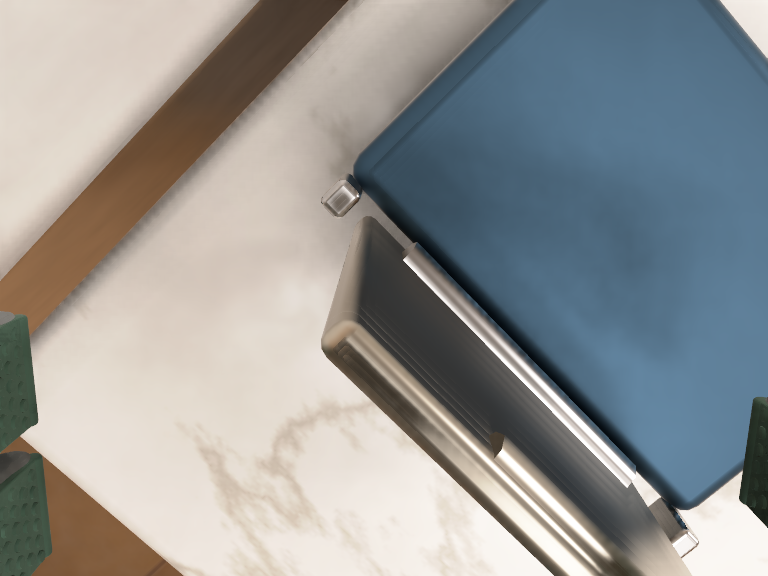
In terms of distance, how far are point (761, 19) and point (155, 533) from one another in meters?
0.30

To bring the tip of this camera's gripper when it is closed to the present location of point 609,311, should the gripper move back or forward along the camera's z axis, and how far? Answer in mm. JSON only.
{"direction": "forward", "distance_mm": 51}

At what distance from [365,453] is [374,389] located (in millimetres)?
181

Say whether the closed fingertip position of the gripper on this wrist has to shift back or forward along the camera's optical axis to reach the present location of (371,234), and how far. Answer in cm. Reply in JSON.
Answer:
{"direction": "forward", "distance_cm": 2.9}

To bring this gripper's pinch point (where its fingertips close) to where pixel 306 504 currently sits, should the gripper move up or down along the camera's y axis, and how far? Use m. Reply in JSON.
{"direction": "down", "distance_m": 0.051}

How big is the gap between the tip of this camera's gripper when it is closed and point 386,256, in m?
0.05

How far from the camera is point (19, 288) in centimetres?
53.6

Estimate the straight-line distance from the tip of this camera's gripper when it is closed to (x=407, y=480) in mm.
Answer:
129

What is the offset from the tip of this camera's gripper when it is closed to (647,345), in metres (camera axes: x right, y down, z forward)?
(0.079, -0.019, 0.053)

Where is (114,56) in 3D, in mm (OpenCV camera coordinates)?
(-67, -58, 184)

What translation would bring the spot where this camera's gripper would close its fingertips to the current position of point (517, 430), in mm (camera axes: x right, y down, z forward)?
(26, -6, -16)

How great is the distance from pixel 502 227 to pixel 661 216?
47 millimetres

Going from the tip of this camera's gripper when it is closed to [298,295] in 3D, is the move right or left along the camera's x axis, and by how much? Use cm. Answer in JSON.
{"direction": "left", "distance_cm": 3.4}

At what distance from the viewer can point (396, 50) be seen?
25.5cm

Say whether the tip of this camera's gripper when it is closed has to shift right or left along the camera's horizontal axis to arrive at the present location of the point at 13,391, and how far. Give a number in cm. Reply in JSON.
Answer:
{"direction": "left", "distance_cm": 8.2}

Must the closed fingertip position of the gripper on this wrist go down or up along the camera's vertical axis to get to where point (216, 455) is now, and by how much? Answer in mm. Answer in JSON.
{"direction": "down", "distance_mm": 30}

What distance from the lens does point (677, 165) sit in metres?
0.21

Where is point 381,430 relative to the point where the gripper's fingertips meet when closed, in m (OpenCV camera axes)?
(-0.003, 0.020, 0.117)

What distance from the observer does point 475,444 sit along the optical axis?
122mm

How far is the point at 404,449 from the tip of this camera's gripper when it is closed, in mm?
123
